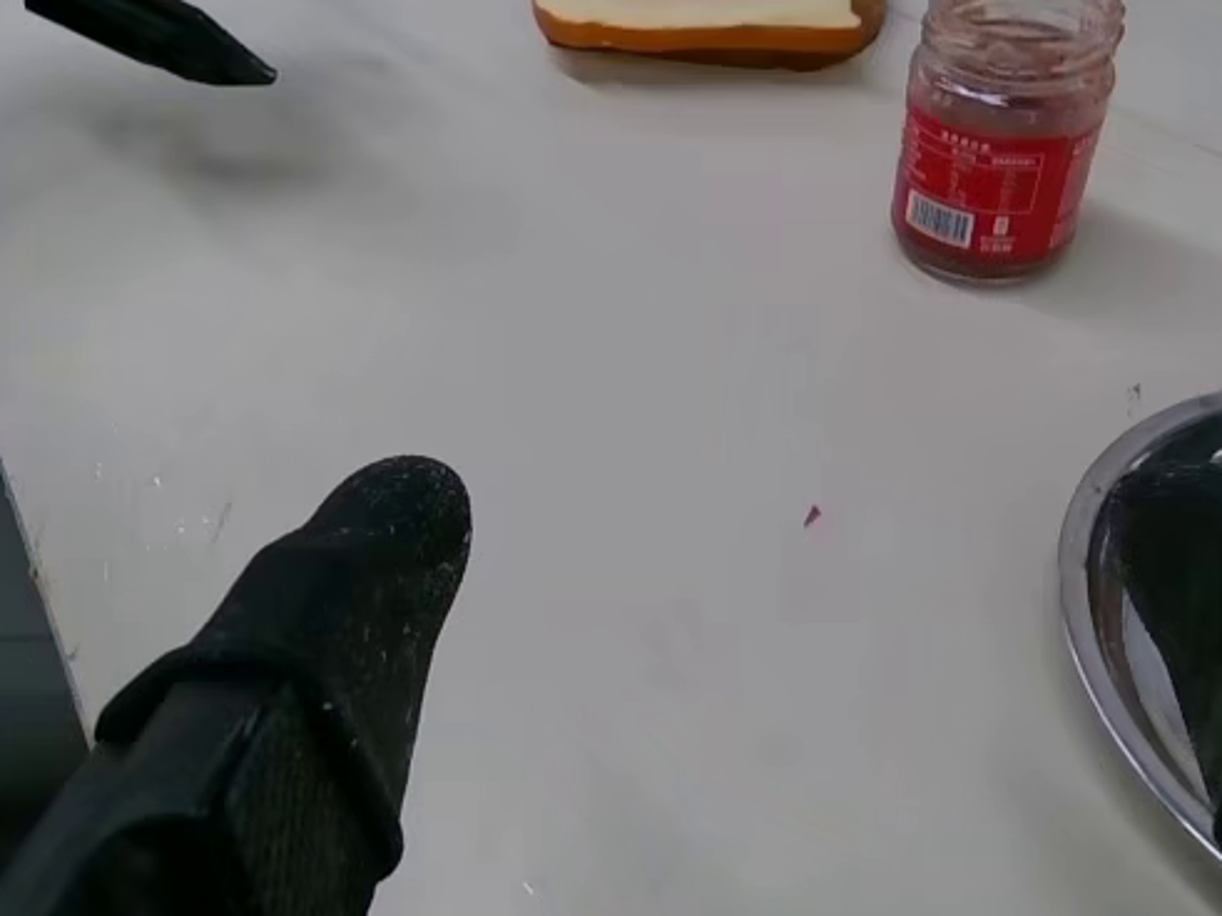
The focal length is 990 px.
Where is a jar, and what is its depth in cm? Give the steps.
Location: (1014, 63)
Endpoints: (907, 106), (1096, 138)
Size in pixels = sqrt((1096 - 907)^2 + (138 - 106)^2) = 192 px
Real size ≈ 5.3 cm
Distance from the camera = focal length * real size / size in pixels = 990 * 5.3 / 192 = 27.3 cm
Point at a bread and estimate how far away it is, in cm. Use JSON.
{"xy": [797, 31], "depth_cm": 39.4}
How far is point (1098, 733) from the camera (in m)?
0.208
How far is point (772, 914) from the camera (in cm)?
18.7
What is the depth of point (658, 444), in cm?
26.6
